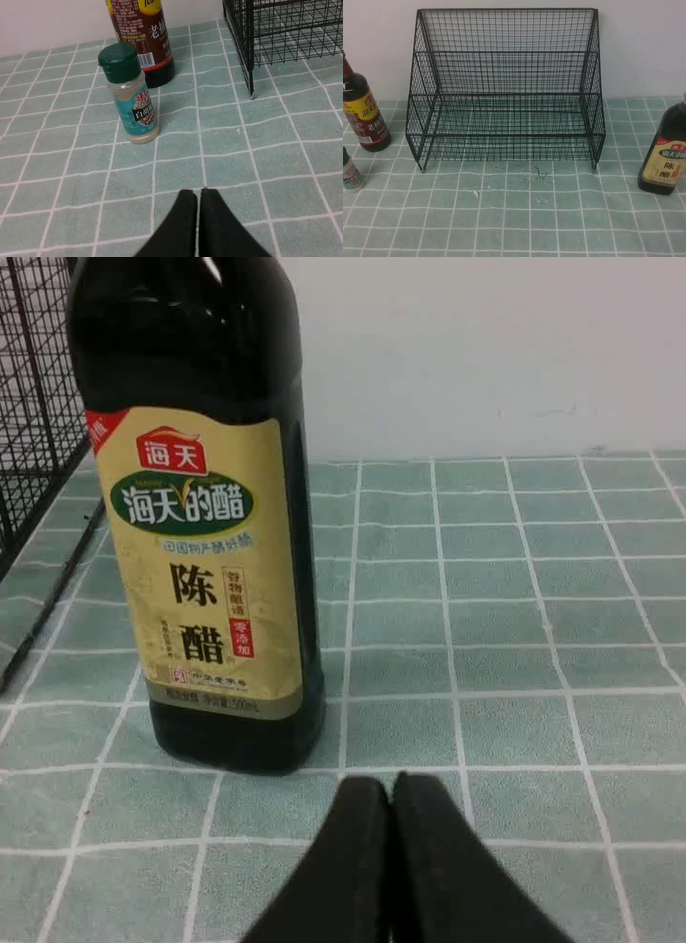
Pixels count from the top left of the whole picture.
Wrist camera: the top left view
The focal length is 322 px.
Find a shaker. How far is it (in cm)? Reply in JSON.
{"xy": [132, 94], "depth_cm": 30.8}
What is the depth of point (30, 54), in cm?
56.5
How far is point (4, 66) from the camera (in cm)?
54.4
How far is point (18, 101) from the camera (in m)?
0.453
